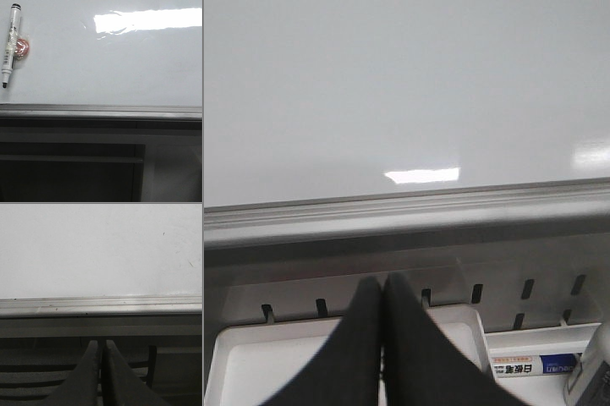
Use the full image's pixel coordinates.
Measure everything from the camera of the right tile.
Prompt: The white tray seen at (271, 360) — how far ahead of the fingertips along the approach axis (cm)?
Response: 15.3

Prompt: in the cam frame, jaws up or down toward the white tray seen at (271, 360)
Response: down

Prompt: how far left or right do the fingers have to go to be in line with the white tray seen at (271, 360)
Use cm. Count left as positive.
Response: 8.4

